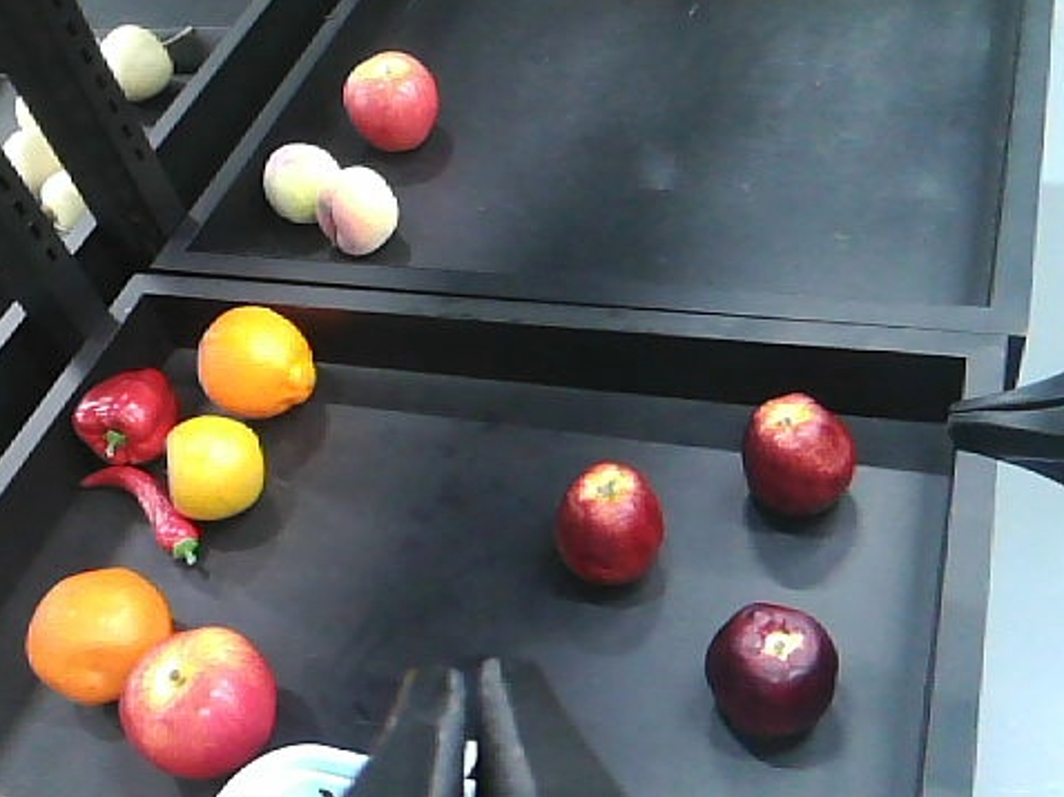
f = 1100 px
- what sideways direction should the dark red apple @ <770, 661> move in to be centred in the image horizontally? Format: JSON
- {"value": "left"}
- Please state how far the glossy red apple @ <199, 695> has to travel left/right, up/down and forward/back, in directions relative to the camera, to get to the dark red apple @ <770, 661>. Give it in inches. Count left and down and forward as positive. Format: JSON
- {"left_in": -13.2, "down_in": -1.5, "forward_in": -3.9}
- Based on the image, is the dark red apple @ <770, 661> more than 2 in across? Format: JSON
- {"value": true}
